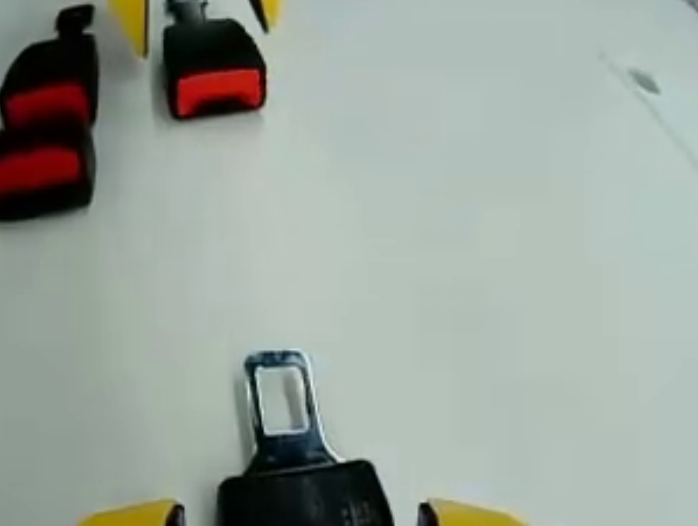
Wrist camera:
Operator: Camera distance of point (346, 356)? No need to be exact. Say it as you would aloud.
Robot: Seven inches
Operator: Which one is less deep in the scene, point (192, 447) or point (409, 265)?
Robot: Point (192, 447)
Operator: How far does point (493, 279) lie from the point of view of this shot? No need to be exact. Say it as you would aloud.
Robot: Nine inches
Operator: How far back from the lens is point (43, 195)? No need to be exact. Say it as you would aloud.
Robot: Seven inches
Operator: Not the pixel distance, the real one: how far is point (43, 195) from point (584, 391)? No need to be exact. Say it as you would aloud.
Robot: Ten inches
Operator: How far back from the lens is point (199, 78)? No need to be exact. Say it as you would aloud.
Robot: Nine inches
